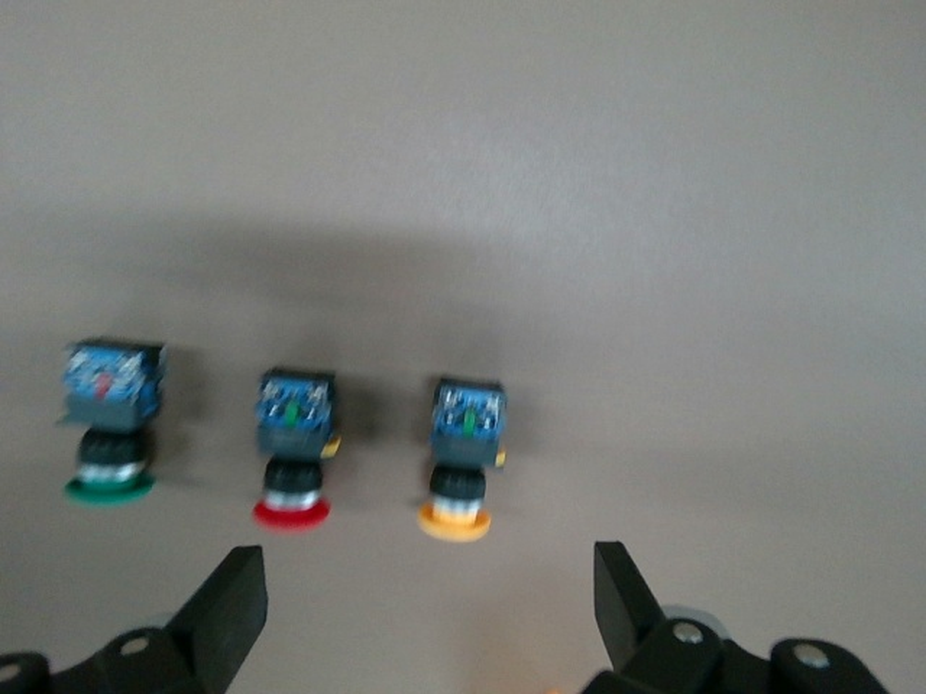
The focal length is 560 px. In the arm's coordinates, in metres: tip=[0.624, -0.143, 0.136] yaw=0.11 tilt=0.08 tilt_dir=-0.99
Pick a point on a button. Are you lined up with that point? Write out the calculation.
Button: pixel (466, 463)
Where the gripper would land: (433, 424)
Offset right in the image ~ 0.017 m
Offset up in the image ~ -0.021 m
Image right, in the arm's axes = (cos(yaw), sin(yaw)) = (cos(0.11), sin(0.11)) = (0.994, 0.110)
Image up, in the arm's axes = (-sin(yaw), cos(yaw)) = (-0.110, 0.994)
Move = offset right * image right + offset up * image up = 0.017 * (0.994, 0.110) + (-0.021) * (-0.110, 0.994) = (0.019, -0.019) m
New position = tip + move = (0.624, -0.143) + (0.019, -0.019) = (0.643, -0.162) m
Distance to move = sqrt(0.019**2 + (-0.019)**2) = 0.027 m
Lined up (within 0.02 m)? 0.027 >= 0.02, so no
